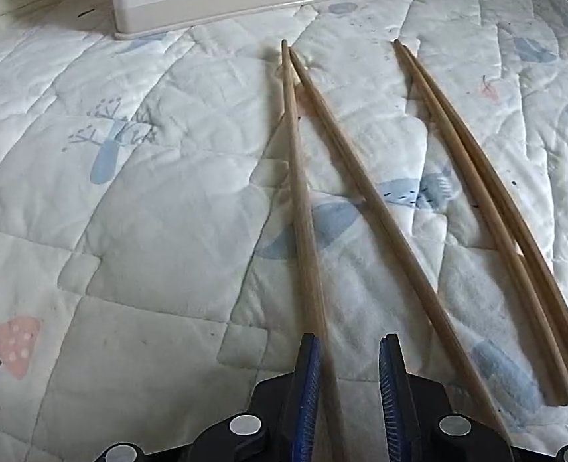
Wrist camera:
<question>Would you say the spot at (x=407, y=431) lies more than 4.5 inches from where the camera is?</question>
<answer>no</answer>
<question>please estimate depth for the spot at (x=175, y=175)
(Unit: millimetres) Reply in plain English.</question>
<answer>Looking through the camera, the spot at (x=175, y=175) is about 180 millimetres away.</answer>
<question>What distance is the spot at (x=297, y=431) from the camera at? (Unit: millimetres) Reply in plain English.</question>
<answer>Relative to the camera, the spot at (x=297, y=431) sits at a depth of 79 millimetres.</answer>
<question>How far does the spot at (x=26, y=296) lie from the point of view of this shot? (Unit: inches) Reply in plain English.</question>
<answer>Relative to the camera, the spot at (x=26, y=296) sits at a depth of 5.7 inches.</answer>
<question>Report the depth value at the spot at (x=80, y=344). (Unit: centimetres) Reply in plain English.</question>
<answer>The distance between the lens and the spot at (x=80, y=344) is 13.7 centimetres.</answer>
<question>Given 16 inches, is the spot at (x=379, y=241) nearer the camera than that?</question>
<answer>yes</answer>
